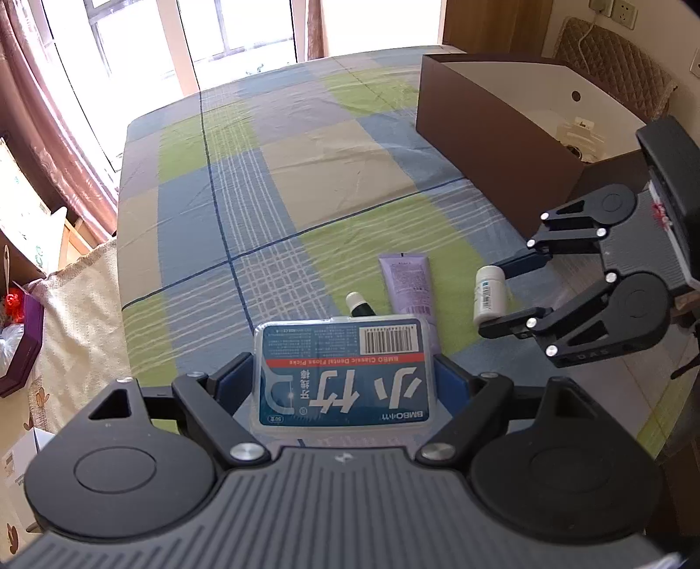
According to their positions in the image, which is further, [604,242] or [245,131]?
[245,131]

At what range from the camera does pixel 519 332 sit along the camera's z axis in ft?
0.66

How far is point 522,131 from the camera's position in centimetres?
24.9

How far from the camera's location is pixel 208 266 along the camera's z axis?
30.2 centimetres

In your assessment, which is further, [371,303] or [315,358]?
[371,303]

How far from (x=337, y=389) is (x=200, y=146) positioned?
1.394ft

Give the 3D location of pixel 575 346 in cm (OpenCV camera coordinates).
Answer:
(13.7, 3.9, 15.4)

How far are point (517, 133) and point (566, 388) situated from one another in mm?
266

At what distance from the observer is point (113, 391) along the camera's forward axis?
0.253 ft

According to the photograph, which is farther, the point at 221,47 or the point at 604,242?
the point at 221,47

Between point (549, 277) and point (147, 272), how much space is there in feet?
1.36

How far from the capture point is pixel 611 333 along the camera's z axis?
0.450 feet

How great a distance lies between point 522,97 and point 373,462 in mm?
590

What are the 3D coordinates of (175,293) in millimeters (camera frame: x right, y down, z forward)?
(-162, 13, 285)

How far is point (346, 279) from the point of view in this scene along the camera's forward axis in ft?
0.95

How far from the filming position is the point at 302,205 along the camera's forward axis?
34.2 cm

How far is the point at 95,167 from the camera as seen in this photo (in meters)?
1.17
